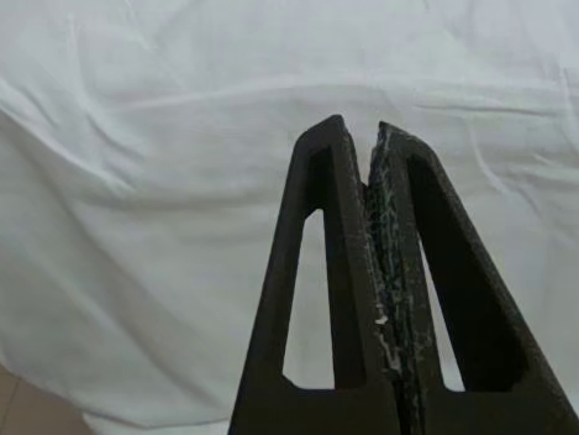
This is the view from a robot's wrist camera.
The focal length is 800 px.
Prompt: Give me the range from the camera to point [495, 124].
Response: 38 centimeters

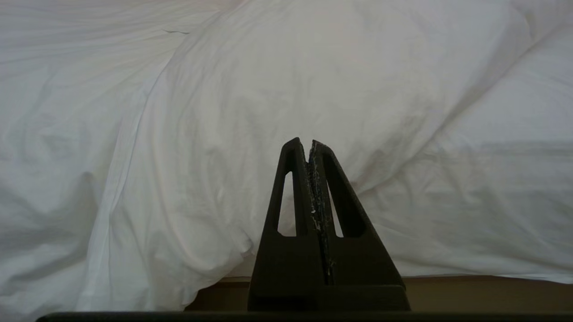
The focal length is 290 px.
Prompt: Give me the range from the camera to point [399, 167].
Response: 34 centimeters

